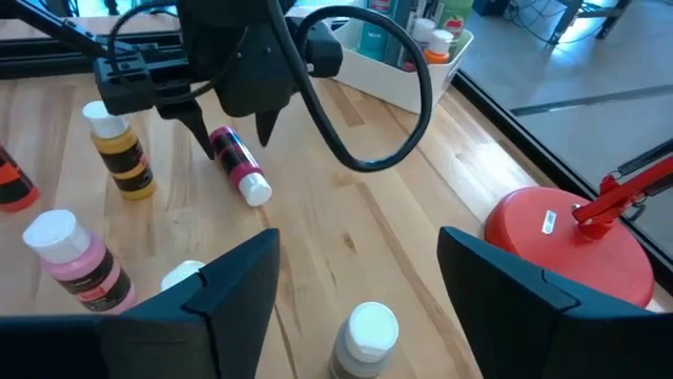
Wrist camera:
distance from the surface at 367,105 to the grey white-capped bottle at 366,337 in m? 0.367 metres
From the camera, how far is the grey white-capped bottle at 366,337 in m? 0.176 metres
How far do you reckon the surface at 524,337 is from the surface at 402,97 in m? 0.439 metres
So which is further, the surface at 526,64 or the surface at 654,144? The surface at 526,64
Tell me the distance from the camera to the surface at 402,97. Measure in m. 0.475 metres
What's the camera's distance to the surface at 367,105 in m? 0.487 metres
